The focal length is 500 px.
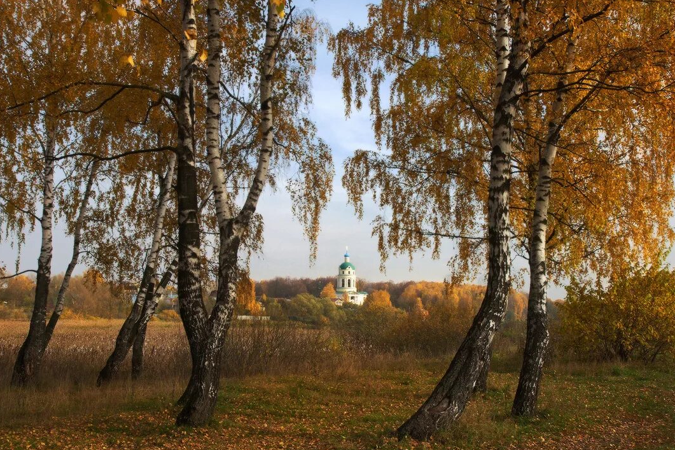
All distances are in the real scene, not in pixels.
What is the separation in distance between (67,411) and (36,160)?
5.51 meters

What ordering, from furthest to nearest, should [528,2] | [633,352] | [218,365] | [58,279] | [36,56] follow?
1. [58,279]
2. [633,352]
3. [36,56]
4. [528,2]
5. [218,365]

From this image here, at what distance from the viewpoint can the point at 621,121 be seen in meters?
7.79

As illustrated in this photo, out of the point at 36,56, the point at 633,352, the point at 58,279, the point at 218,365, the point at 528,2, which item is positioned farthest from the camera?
the point at 58,279

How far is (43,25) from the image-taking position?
36.7ft

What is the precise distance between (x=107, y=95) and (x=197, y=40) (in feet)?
6.98

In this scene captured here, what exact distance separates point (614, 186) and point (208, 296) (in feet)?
38.1

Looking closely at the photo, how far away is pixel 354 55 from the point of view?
1154 cm

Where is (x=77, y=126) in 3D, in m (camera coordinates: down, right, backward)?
(-2.22, -5.86, -11.46)

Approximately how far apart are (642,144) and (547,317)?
3.28 m

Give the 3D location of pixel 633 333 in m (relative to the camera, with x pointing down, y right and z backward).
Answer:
(3.12, 8.56, -14.34)

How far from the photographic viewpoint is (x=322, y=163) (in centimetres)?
936

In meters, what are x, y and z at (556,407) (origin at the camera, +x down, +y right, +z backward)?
(3.10, 3.73, -8.44)

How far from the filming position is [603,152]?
8.95 m

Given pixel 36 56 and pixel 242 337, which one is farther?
pixel 242 337

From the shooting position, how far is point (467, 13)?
29.5ft

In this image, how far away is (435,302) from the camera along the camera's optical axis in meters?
25.6

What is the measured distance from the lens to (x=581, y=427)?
24.5 ft

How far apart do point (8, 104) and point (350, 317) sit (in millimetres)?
20887

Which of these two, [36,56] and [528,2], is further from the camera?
[36,56]

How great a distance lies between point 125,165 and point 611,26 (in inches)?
349

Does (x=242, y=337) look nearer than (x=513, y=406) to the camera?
No

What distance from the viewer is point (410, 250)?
11132 millimetres
